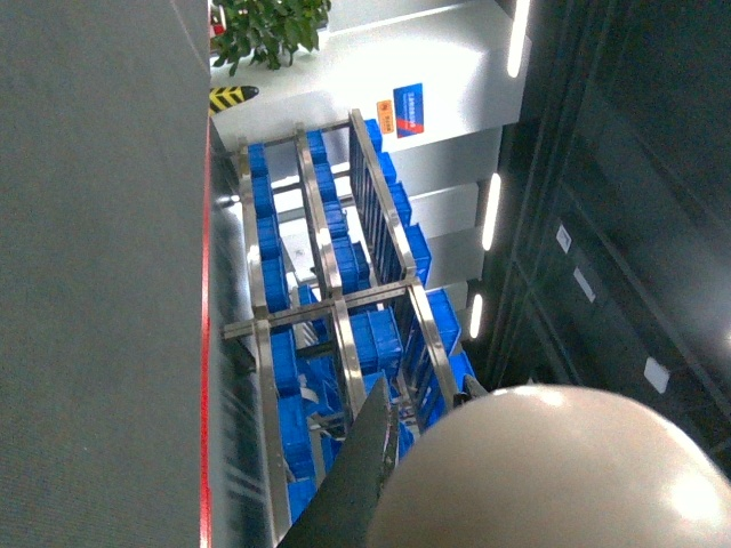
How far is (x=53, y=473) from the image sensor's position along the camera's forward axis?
0.320 meters

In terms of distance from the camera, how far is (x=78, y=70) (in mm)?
506

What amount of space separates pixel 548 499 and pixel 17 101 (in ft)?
1.635

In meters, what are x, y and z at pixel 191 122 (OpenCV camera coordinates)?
(-0.373, -0.323, 0.913)

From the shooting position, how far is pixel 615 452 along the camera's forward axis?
2.60 inches

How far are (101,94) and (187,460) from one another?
0.449 m

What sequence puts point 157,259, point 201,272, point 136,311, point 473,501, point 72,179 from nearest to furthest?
point 473,501, point 72,179, point 136,311, point 157,259, point 201,272

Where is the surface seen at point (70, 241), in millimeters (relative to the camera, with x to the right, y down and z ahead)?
(-277, -39, 410)

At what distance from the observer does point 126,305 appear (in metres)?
0.482

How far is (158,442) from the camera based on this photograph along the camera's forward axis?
475 mm

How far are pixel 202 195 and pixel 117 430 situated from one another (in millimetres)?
563

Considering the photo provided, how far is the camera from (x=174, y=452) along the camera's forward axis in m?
0.504

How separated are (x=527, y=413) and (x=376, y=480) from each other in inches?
1.06

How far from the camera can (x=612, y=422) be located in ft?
0.231

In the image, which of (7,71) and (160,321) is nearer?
(7,71)

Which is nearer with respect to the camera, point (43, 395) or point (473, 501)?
point (473, 501)

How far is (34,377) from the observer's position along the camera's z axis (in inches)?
12.80

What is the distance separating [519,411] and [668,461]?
2.2 cm

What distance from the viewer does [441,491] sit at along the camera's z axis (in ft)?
0.227

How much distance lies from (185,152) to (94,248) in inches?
17.01

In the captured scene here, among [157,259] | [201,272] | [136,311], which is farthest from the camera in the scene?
[201,272]

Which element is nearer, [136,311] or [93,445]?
[93,445]

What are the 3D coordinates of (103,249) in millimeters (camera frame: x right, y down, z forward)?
(-279, -35, 464)
